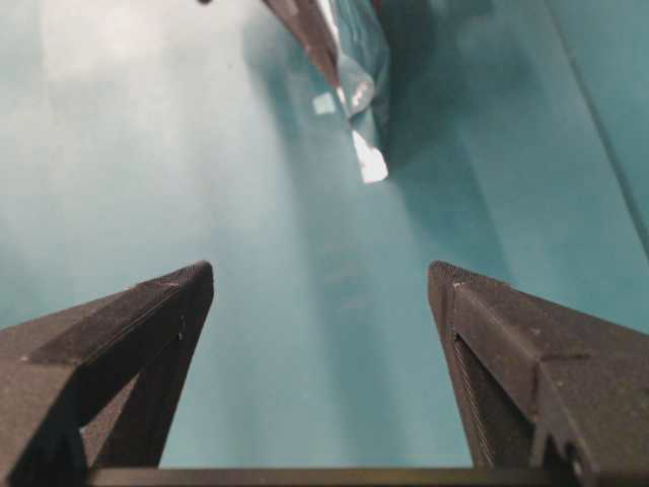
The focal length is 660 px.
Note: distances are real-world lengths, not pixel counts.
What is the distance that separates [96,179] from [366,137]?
188mm

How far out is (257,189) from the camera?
1.370 ft

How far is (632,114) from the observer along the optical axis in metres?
0.382

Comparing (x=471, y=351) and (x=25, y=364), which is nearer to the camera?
(x=25, y=364)

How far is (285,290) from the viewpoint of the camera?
39.8cm

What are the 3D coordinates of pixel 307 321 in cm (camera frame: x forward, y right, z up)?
(39.1, -0.7, -4.0)

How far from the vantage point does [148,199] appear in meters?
0.431

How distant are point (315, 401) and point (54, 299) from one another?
0.184m

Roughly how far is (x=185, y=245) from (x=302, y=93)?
0.124 meters

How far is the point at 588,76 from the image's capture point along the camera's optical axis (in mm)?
392

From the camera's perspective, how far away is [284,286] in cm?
39.9

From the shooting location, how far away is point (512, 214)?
38.2 cm

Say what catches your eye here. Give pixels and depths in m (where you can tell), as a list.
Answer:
- white scrap (326, 102): 0.423 m
- distant bag (350, 51)

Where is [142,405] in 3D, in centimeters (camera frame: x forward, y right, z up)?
(12.5, -3.4, -2.9)

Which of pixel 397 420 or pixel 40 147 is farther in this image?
pixel 40 147

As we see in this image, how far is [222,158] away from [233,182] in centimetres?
1.9

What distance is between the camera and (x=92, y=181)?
17.41 inches
